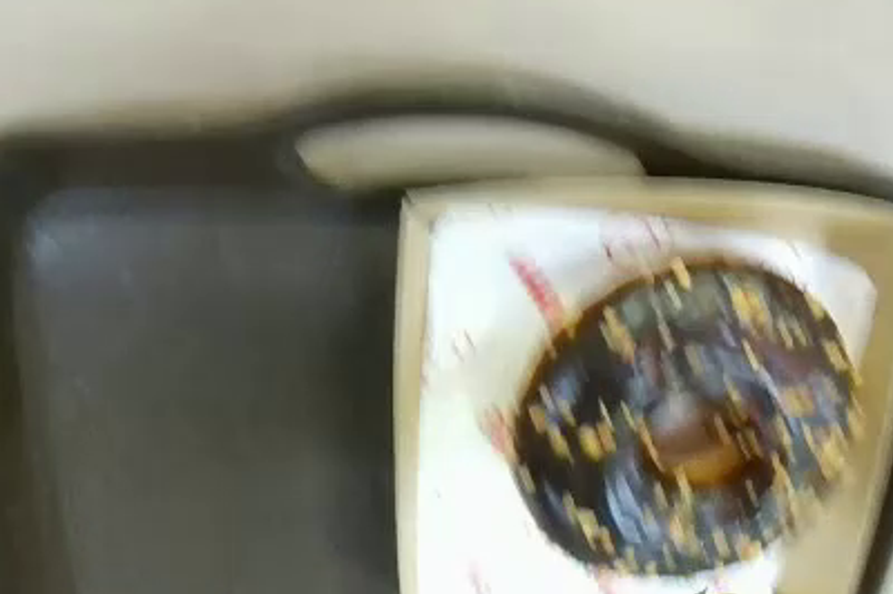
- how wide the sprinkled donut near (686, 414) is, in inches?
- Approx. 3.5 in
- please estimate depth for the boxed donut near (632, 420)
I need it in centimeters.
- Approx. 19.3 cm
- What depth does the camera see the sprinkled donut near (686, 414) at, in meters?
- Approx. 0.193 m
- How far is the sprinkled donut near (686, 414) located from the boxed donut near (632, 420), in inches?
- Approx. 0.5 in
